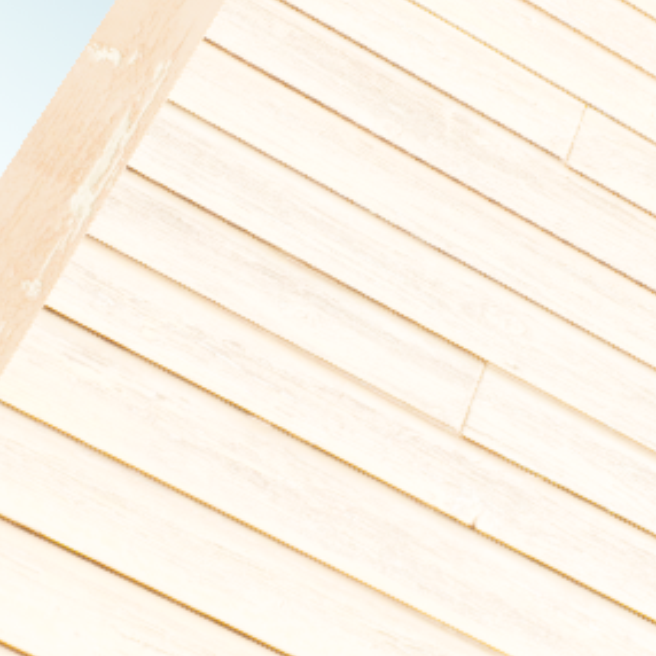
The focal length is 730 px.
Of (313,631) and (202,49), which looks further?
(202,49)

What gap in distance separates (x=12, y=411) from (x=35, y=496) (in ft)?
0.48

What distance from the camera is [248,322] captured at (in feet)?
4.49

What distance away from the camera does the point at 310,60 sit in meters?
1.50

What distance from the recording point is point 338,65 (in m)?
1.51

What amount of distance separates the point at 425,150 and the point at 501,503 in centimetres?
72

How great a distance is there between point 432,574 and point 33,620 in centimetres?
70

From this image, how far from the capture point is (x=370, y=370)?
56.3 inches

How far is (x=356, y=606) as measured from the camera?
1.35m

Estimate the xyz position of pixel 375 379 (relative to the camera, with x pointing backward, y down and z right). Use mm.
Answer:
(-1432, 93, 83)

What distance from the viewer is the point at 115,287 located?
130 cm

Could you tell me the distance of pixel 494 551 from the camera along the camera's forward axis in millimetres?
1454

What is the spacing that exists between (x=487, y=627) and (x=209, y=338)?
728 mm

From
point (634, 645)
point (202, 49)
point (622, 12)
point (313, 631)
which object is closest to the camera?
point (313, 631)

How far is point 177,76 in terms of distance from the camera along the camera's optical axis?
1.37 meters

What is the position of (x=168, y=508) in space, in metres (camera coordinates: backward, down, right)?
(-1.27, 0.31, -0.28)

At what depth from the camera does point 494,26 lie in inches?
65.2

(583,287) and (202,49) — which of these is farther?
(583,287)

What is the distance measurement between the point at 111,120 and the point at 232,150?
24cm

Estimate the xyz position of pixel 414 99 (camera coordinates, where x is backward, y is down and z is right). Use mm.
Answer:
(-1558, -492, 178)

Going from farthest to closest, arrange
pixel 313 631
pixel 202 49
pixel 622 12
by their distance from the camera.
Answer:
pixel 622 12
pixel 202 49
pixel 313 631

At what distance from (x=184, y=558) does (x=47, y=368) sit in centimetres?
40
